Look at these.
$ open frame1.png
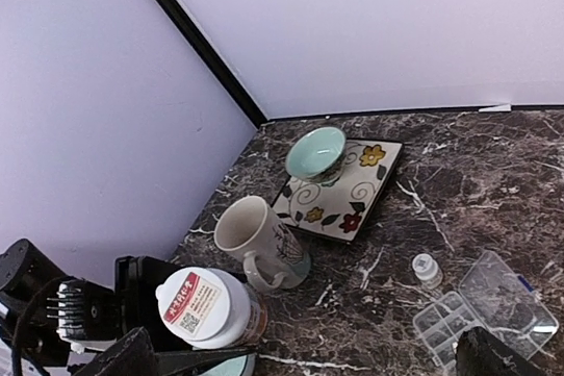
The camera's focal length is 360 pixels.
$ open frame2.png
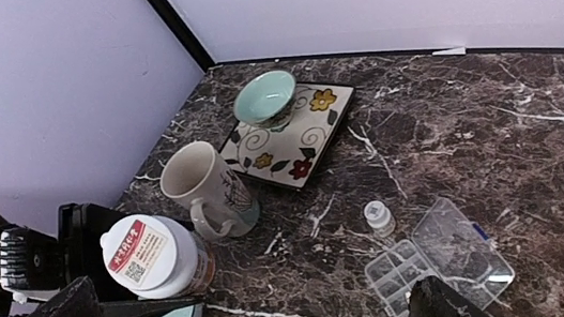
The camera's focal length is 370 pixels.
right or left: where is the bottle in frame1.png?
right
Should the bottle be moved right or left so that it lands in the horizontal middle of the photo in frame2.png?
left
